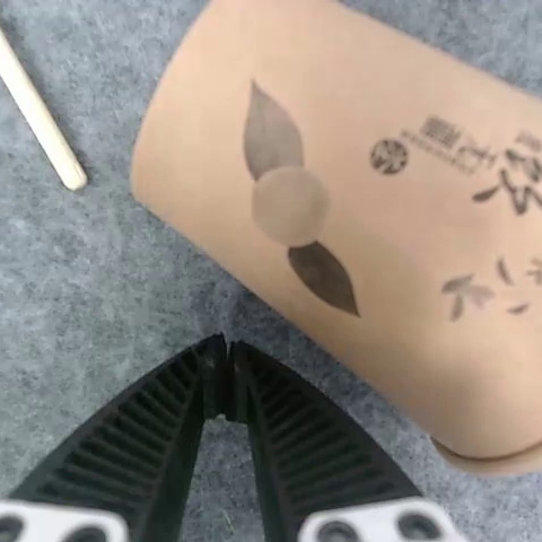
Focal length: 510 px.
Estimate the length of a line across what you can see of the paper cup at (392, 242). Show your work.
Physical span ~ 5.7 cm
Endpoints: (337, 358), (476, 69)
Span in pixels = sqrt((476 - 337)**2 + (358 - 69)**2) = 321 px
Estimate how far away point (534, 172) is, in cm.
7.7
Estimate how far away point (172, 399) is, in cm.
10.2
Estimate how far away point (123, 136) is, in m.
0.133
